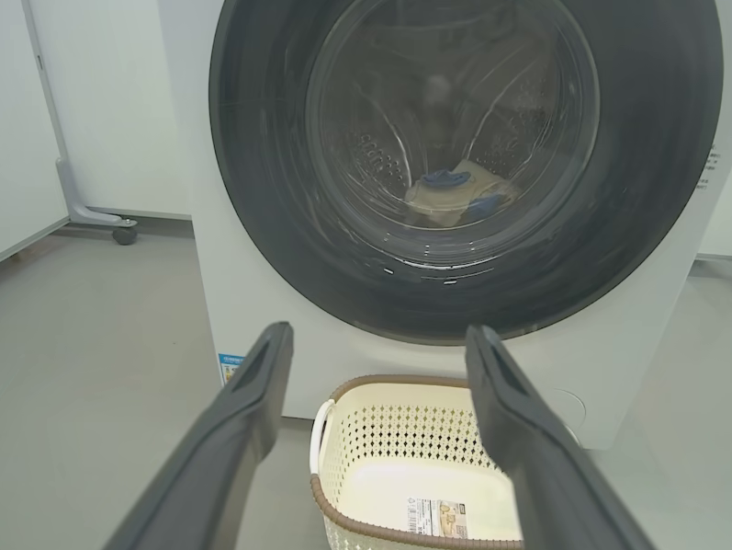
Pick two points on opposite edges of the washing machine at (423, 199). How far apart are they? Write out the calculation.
Physical size: about 57.3 cm
Opposite edges: (193, 199), (715, 199)
Apparent size = 715 - 193 = 522 px
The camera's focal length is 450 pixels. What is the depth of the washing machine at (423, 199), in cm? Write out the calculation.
Distance = focal length * physical size / apparent size = 450 * 57.3 / 522 = 49.4 cm
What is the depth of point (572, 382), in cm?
59.4
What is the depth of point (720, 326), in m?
1.003
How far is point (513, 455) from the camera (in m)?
0.082
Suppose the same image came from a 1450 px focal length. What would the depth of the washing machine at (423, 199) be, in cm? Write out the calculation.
Distance = focal length * physical size / apparent size = 1450 * 57.3 / 522 = 159.2 cm
